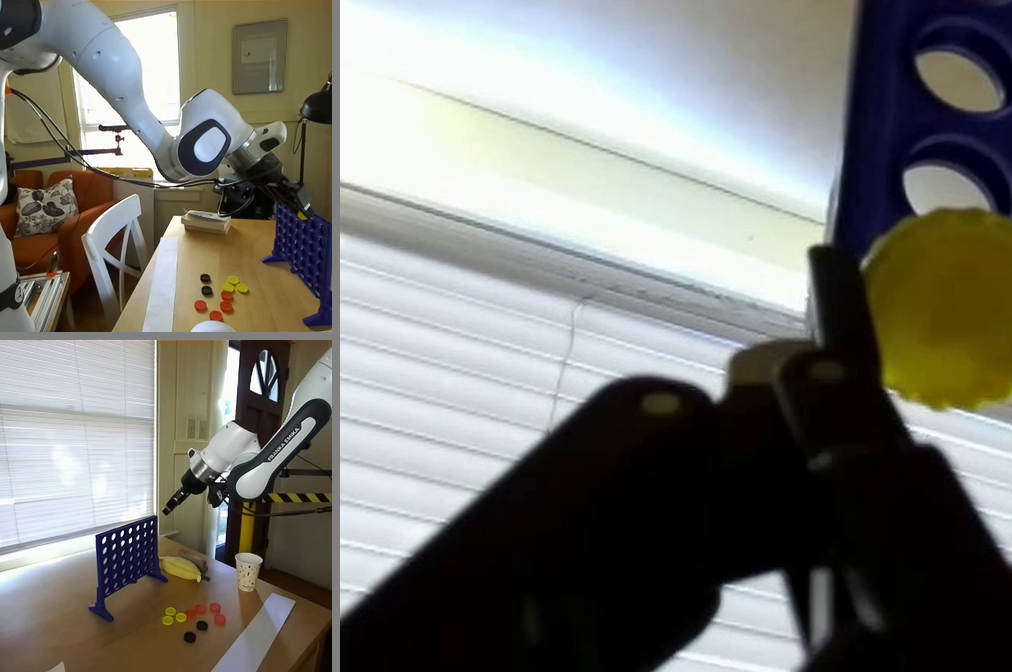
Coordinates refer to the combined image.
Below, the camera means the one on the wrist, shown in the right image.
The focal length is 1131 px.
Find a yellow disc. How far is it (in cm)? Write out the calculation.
Pixel: (963, 322)
Endpoints: (949, 208), (985, 406)
Apparent size = √((985 - 949)² + (406 - 208)²) = 201 px
Real size ≈ 2.8 cm
Distance from the camera = focal length · real size / apparent size = 1131 · 2.8 / 201 = 15.8 cm
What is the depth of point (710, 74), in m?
0.633
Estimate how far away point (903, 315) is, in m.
0.158
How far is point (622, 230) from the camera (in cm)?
75.4
